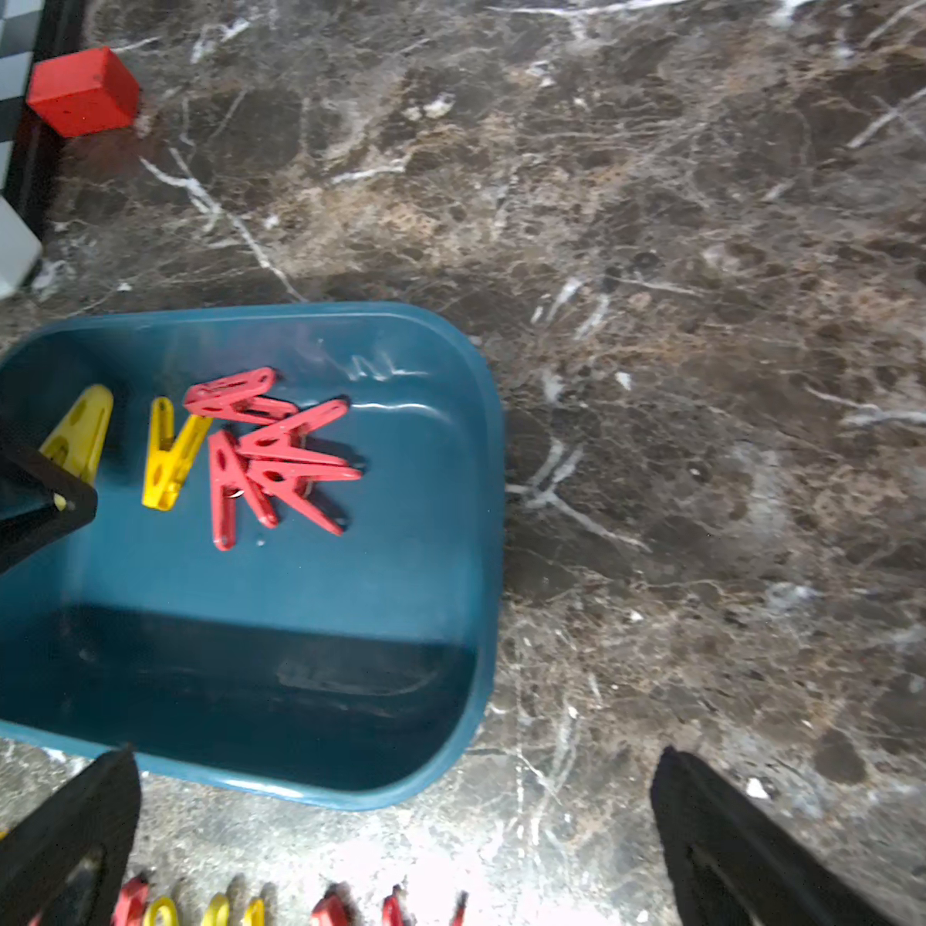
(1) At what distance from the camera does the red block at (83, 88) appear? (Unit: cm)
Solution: ~32.2 cm.
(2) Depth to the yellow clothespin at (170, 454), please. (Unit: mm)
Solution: ~271 mm.
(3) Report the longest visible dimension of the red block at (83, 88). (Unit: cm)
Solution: ~6.9 cm.
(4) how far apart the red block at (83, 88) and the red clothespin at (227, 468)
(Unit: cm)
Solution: ~25.1 cm.
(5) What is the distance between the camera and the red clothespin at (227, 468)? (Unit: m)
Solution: ~0.266 m.
